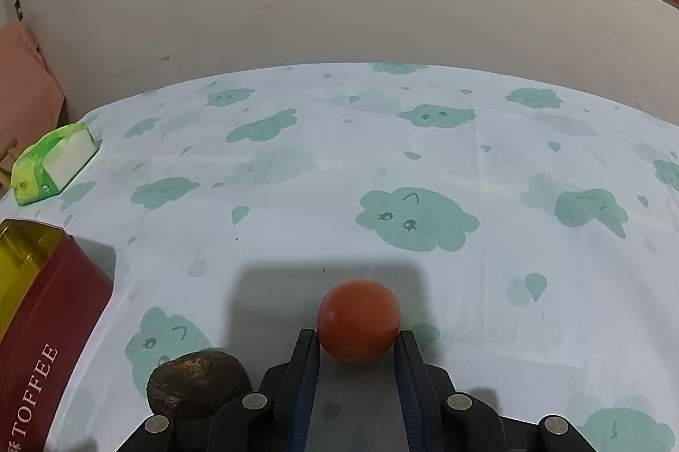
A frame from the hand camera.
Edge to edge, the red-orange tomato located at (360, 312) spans 1.2 in.
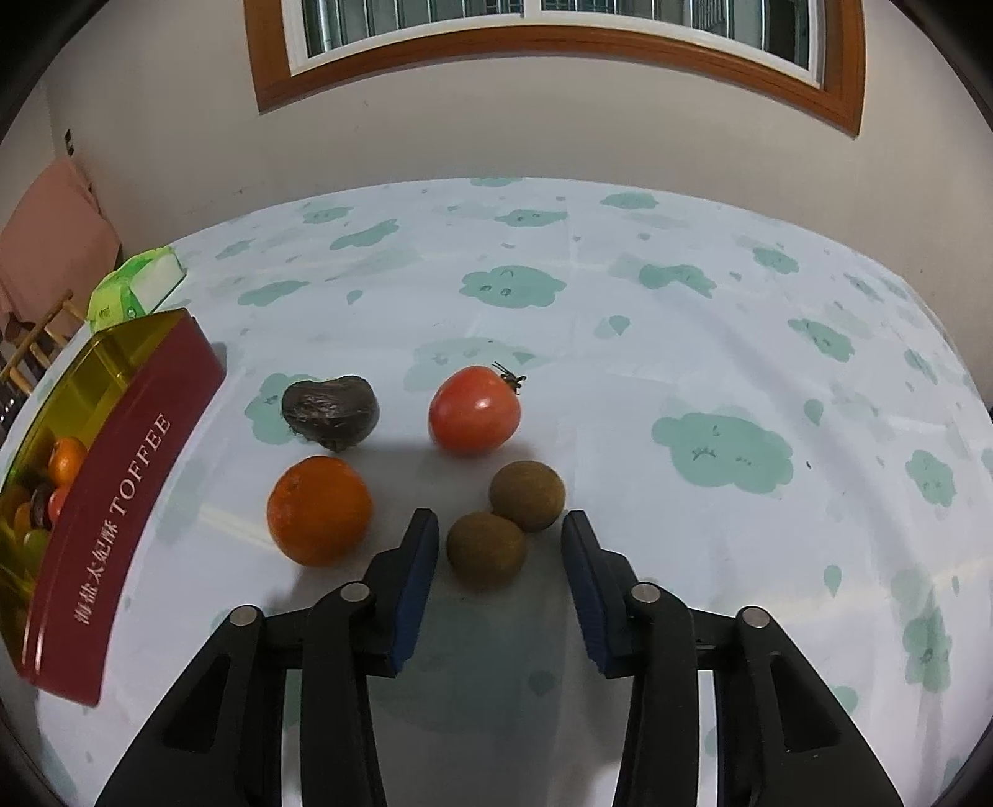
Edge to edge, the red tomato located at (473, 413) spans 1.3 in.
